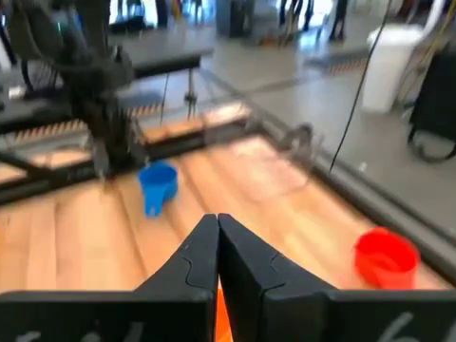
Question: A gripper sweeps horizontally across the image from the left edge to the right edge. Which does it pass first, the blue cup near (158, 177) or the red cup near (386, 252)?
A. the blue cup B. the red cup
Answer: A

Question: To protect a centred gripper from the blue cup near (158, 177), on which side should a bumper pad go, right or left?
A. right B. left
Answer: B

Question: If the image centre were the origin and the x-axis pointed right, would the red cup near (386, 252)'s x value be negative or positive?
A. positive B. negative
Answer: A

